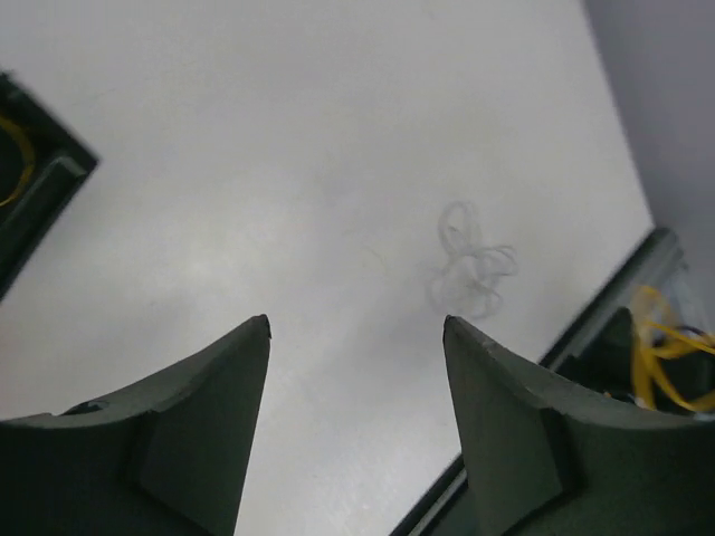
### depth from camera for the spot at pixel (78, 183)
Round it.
26 centimeters

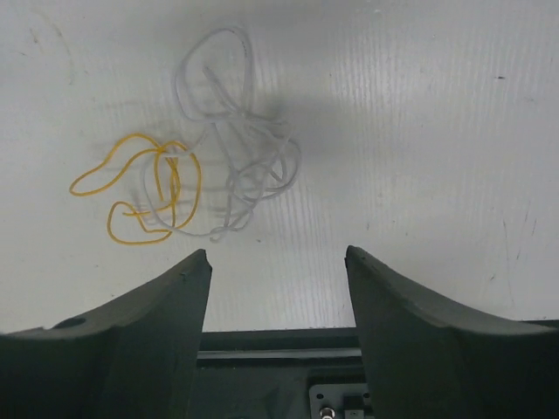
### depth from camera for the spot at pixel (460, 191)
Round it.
23 centimeters

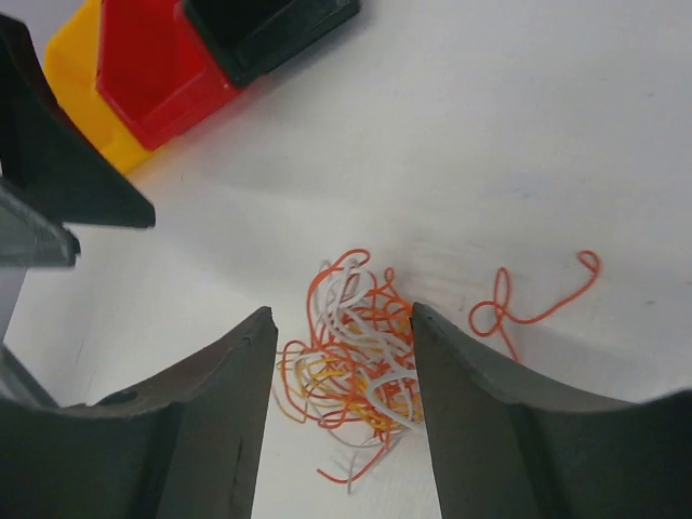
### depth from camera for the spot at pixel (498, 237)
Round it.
23 centimeters

